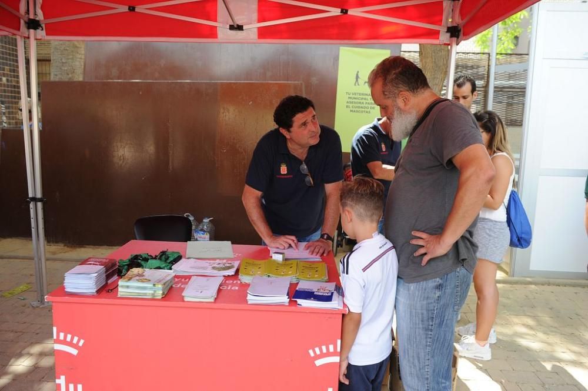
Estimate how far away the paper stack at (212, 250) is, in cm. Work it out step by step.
Opposite edges: (186, 249), (233, 249)
Physical span ≈ 28.4 cm
Apparent span = 233 - 186 = 47 px
Focal length ≈ 440 px
Depth = focal length × physical span / apparent span = 440 × 28.4 / 47 = 265.9 cm
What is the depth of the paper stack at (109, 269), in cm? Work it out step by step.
Opposite edges: (85, 259), (116, 278)
Physical span ≈ 18.0 cm
Apparent span = √((116 - 85)² + (278 - 259)²) = 36 px
Depth = focal length × physical span / apparent span = 440 × 18.0 / 36 = 220.0 cm
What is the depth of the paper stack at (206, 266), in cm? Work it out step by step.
Opposite edges: (172, 266), (237, 267)
Physical span ≈ 34.9 cm
Apparent span = √((237 - 172)² + (267 - 266)²) = 65 px
Depth = focal length × physical span / apparent span = 440 × 34.9 / 65 = 236.2 cm
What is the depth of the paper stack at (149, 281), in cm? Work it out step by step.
Opposite edges: (118, 281), (173, 284)
Physical span ≈ 24.4 cm
Apparent span = √((173 - 118)² + (284 - 281)²) = 55 px
Depth = focal length × physical span / apparent span = 440 × 24.4 / 55 = 195.2 cm
